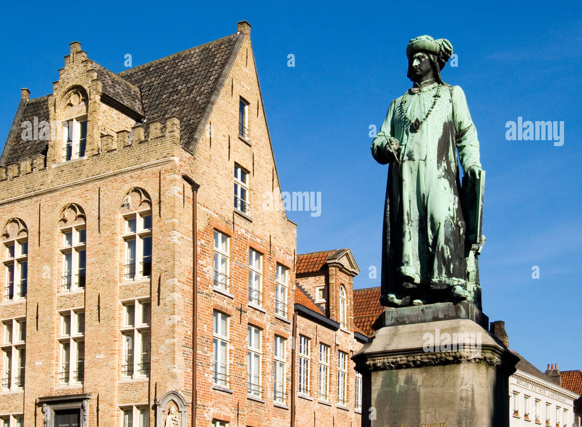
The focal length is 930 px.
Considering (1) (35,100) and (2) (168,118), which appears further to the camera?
(1) (35,100)

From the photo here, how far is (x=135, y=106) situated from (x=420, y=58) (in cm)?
2579

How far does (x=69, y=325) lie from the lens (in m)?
30.8

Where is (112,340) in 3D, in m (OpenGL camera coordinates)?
(-5.61, -4.01, -29.29)

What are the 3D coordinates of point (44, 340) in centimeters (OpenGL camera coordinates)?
(-818, -423, -3090)

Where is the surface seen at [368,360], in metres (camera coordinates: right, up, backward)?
(0.69, -1.32, -8.31)

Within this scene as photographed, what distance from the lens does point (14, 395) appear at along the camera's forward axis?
3148 centimetres

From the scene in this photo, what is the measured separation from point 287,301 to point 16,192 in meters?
10.8

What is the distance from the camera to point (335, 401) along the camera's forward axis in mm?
38728

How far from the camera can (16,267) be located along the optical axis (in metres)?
32.9

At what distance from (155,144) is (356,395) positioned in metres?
16.6

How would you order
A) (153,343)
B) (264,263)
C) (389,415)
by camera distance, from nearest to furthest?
(389,415), (153,343), (264,263)

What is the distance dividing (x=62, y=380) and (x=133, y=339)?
3086 millimetres

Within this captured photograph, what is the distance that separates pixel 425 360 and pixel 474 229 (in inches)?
55.7

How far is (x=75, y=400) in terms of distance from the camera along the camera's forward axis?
29.5 metres

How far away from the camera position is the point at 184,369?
93.0ft

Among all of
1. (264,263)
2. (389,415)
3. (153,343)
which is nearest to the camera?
(389,415)

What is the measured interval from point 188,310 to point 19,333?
23.0ft

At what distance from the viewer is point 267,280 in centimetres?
3425

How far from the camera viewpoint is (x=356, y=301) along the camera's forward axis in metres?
46.4

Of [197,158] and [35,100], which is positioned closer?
[197,158]

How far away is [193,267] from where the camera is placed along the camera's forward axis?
96.9 feet

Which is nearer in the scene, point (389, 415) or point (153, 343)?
point (389, 415)
